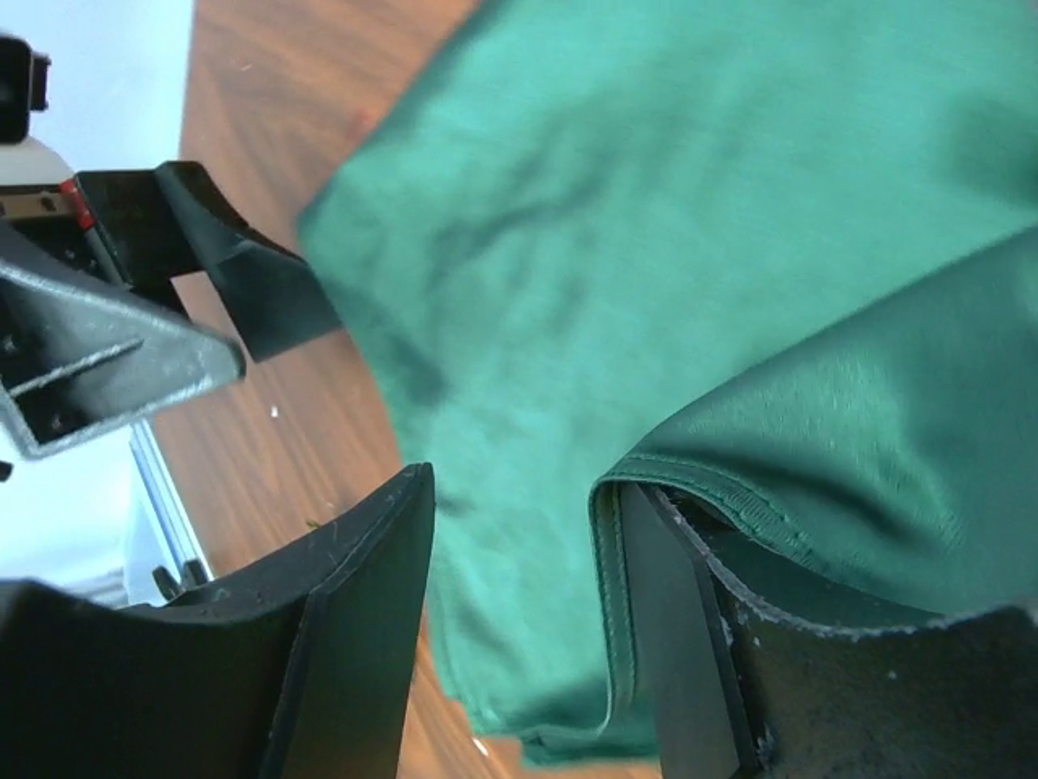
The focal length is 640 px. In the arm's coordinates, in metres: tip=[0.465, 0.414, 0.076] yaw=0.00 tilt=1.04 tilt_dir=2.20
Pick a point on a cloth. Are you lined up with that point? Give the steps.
Cloth: pixel (610, 206)
Spot straight below the gripper: (634, 452)
Offset right in the image ≈ -0.018 m
Offset up in the image ≈ 0.071 m
Image right, in the arm's axes = (cos(yaw), sin(yaw)) = (cos(0.00), sin(0.00)) = (1.000, 0.000)
Image up, in the arm's axes = (-sin(yaw), cos(yaw)) = (0.000, 1.000)
Move = offset right × image right + offset up × image up = -0.018 × (1.000, 0.000) + 0.071 × (0.000, 1.000) = (-0.018, 0.071) m
Target = tip + move = (0.465, 0.414) + (-0.018, 0.071) = (0.447, 0.485) m
Distance to move = √((-0.018)² + 0.071²) = 0.073 m
Lined up (within 0.02 m)? 0.073 ≥ 0.02, so no
